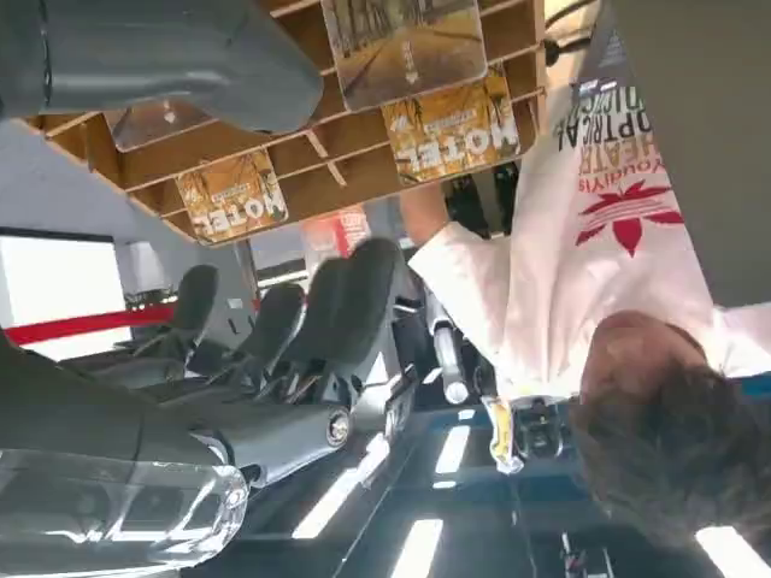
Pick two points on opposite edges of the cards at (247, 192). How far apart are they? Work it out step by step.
True span ≈ 5.3 cm
Edges: (188, 213), (279, 182)
Apparent span = √((279 − 188)² + (213 − 182)²) = 96 px
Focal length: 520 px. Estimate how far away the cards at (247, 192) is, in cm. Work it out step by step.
Distance = focal length × true span / apparent span = 520 × 5.3 / 96 = 28.7 cm
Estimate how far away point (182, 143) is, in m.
0.250
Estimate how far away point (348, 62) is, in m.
0.199
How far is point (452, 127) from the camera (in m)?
0.234
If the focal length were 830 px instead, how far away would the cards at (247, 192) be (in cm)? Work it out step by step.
Distance = focal length × true span / apparent span = 830 × 5.3 / 96 = 45.8 cm
